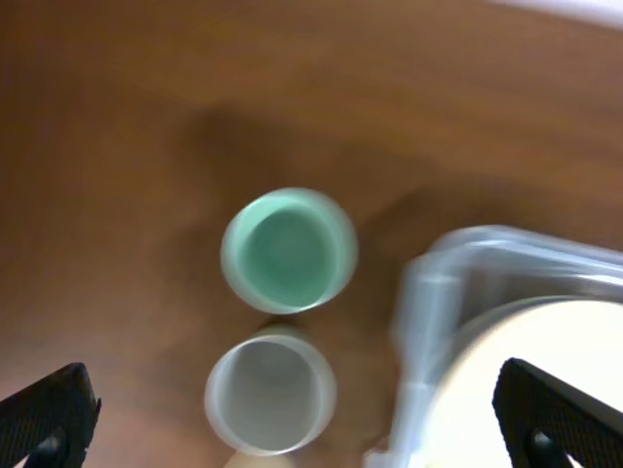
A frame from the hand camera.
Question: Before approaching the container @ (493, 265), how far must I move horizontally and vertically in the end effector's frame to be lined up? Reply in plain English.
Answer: To center the container @ (493, 265) on the tool axis, the gripper moves 16.0 centimeters to the right and 10.4 centimeters down.

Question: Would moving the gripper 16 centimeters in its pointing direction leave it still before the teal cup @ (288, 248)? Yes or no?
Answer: yes

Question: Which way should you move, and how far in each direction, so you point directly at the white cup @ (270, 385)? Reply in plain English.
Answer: Lining the jaws up with the white cup @ (270, 385) requires a translation of 2.5 centimeters to the left and 19.5 centimeters down.

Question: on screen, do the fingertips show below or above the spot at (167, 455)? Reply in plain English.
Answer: The fingertips appear above the spot at (167, 455) in the photo.

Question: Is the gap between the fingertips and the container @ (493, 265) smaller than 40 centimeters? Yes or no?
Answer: yes

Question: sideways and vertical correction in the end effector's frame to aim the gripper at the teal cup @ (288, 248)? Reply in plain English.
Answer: In the gripper's own frame, pointing the fingers straight at the teal cup @ (288, 248) calls for a shift of 1.0 centimeters to the left and 9.3 centimeters down.

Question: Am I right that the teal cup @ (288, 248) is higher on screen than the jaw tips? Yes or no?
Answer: Yes.

